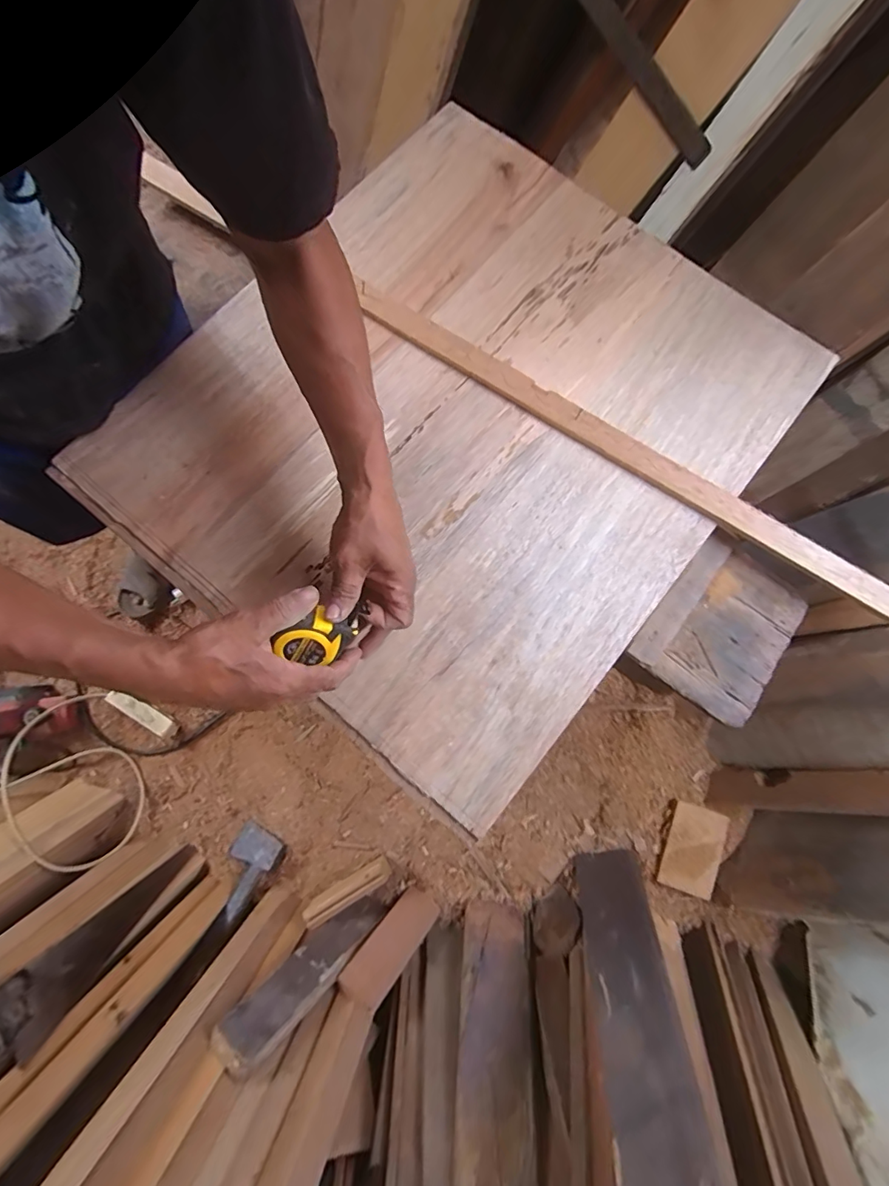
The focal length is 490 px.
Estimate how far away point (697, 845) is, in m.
0.973
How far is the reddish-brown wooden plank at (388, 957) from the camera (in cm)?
91.4
